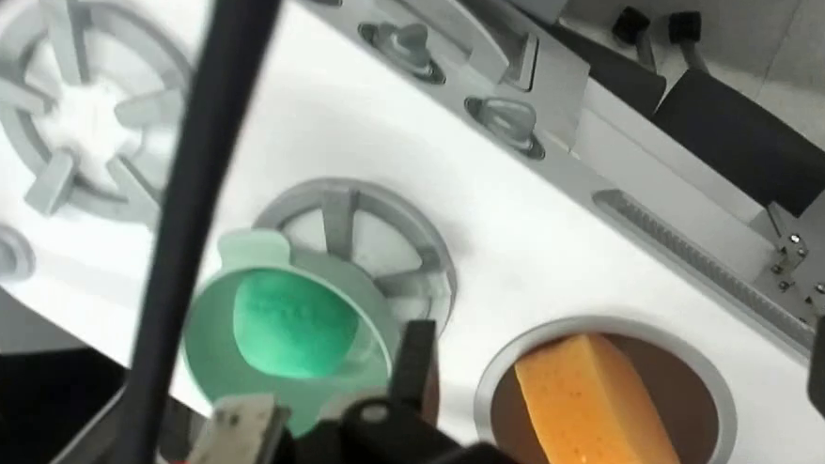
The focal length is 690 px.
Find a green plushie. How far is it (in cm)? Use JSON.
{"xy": [291, 319], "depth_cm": 33.8}
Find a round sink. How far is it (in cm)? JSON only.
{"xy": [726, 405], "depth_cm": 41.8}
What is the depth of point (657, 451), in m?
0.377
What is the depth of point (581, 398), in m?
0.381
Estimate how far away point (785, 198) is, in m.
0.752
